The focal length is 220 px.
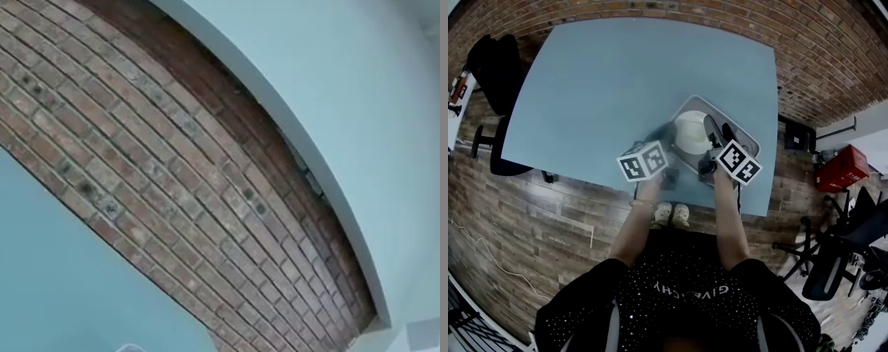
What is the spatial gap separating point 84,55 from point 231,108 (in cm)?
52.5

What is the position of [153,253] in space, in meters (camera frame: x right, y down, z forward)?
(-0.213, 0.245, 0.645)

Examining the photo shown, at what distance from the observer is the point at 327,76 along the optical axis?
785 mm

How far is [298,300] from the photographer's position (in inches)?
33.36

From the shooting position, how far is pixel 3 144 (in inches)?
20.14

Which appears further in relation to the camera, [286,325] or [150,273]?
[286,325]

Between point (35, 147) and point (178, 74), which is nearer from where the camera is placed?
point (35, 147)

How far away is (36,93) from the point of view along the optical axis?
570mm

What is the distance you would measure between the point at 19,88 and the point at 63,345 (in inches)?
31.50

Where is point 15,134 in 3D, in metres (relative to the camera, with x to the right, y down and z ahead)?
(-0.626, -0.185, 0.531)

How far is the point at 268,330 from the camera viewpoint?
785mm

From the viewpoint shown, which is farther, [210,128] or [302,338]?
[302,338]

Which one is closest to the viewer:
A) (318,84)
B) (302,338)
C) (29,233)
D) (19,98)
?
(29,233)

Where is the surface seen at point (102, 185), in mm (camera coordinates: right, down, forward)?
(-355, 16, 613)

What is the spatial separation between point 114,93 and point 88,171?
10.36 inches

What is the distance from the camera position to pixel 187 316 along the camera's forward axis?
0.61 metres

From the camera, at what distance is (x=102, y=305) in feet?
0.95

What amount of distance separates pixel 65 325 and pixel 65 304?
4.5 cm

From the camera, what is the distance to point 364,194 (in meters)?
0.81

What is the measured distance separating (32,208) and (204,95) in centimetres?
62.5

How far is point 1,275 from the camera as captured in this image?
16.0 centimetres

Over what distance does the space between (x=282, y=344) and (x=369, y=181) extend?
79.4 centimetres

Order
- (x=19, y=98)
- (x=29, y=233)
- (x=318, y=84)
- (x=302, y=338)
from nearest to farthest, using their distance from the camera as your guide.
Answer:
(x=29, y=233) < (x=19, y=98) < (x=318, y=84) < (x=302, y=338)
